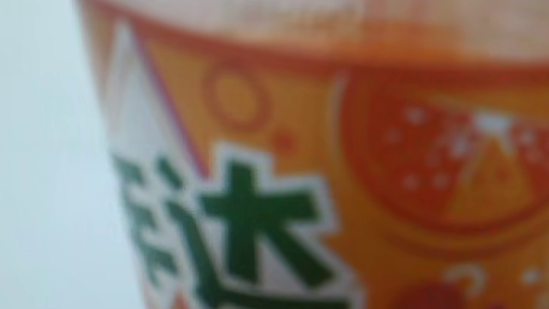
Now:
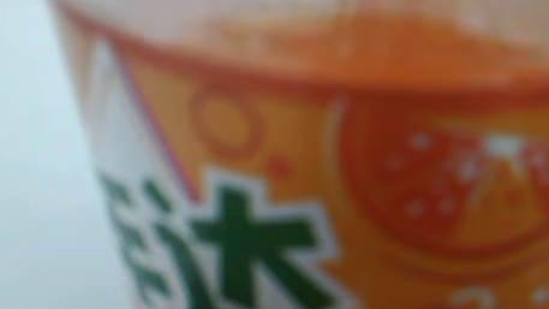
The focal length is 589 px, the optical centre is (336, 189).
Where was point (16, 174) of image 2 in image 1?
[97, 141]
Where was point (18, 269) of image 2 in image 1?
[111, 213]
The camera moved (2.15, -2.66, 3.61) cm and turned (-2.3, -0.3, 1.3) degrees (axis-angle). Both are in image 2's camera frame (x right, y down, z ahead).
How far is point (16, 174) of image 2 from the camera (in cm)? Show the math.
Match in image 1: (97, 141)
Lens distortion: small
With the camera's turn undone = (97, 141) rotated by (2.3, 0.3, -1.3) degrees = (98, 123)
Disparity in x = 98 - 16 = 82 px
Pixels from centre = 98 - 336 = -238 px
Depth = (focal length × move right - pixels from centre × move ahead) / disparity = (589 × 2.15 - (-238) × 3.61) / 82 = (1266.35 - (-859.18)) / 82 = 2125.53 / 82 = 25.9 cm
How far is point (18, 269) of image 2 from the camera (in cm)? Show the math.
Match in image 1: (111, 213)
Lens distortion: small
With the camera's turn undone = (111, 213) rotated by (2.3, 0.3, -1.3) degrees = (115, 194)
Disparity in x = 115 - 18 = 97 px
Pixels from centre = 115 - 336 = -221 px
Depth = (focal length × move right - pixels from centre × move ahead) / disparity = (589 × 2.15 - (-221) × 3.61) / 97 = (1266.35 - (-797.81)) / 97 = 2064.16 / 97 = 21.3 cm
